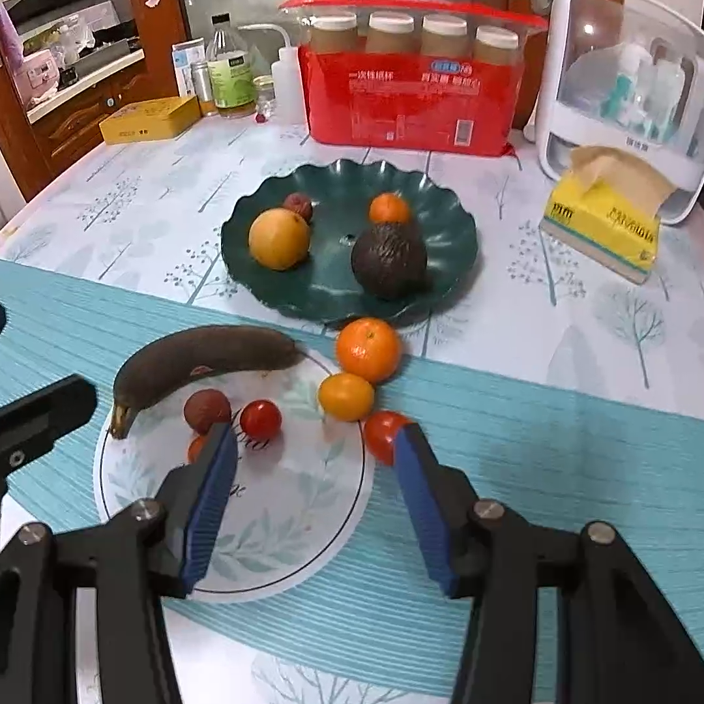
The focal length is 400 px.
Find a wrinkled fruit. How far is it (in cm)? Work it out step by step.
Position in the image: (347, 396)
Edges: (321, 384), (371, 409)
Size in pixels = sqrt((371 - 321)^2 + (409 - 384)^2) = 56 px
Real size: about 3.6 cm
Depth = focal length * real size / size in pixels = 400 * 3.6 / 56 = 25.7 cm
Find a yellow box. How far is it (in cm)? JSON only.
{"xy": [163, 117], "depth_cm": 57.7}
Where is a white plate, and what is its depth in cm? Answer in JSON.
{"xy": [300, 493], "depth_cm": 23.8}
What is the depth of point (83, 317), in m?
0.351
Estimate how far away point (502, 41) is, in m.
0.347
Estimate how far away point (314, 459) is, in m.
0.251
